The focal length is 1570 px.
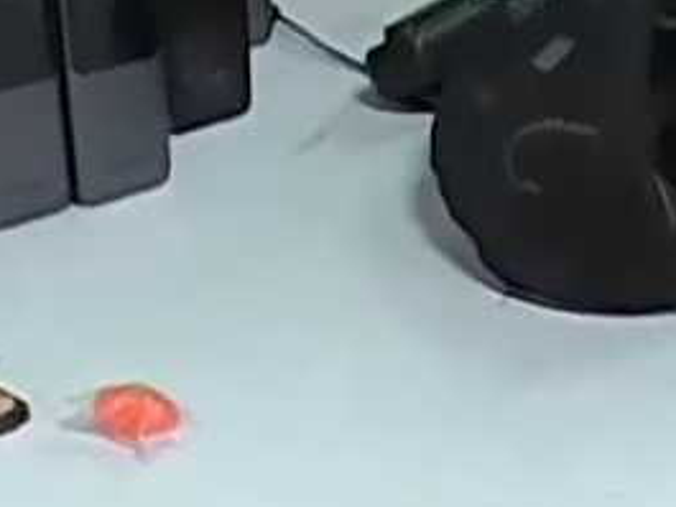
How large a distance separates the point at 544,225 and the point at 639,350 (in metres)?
0.10

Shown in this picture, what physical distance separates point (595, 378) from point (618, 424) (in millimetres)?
36

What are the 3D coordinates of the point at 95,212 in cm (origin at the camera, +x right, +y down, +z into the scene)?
(-12.1, -2.1, 79.0)

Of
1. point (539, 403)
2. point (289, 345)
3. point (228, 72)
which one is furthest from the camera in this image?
point (228, 72)

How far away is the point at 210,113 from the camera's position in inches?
35.79

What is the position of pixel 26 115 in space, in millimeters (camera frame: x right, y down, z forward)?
(-151, -67, 767)

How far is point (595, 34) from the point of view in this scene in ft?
2.85

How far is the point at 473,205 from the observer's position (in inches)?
30.31

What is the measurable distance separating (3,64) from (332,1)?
1.271 feet

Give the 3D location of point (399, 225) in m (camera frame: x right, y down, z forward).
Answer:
(0.030, -0.014, 0.781)

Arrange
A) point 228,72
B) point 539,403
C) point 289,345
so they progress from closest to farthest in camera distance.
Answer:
1. point 539,403
2. point 289,345
3. point 228,72

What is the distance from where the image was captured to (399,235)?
777mm

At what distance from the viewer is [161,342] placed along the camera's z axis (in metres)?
0.69

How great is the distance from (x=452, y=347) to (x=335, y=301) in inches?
2.86

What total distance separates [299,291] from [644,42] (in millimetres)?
258

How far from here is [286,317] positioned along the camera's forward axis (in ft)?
2.38

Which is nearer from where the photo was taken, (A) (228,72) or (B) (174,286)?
(B) (174,286)

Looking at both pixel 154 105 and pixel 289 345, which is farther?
pixel 154 105

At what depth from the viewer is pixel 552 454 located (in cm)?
61.3

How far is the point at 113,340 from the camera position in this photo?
2.262ft

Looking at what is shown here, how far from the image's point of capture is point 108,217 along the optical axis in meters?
0.79

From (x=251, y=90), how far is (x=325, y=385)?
29.8cm

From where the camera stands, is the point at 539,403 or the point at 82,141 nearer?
the point at 539,403
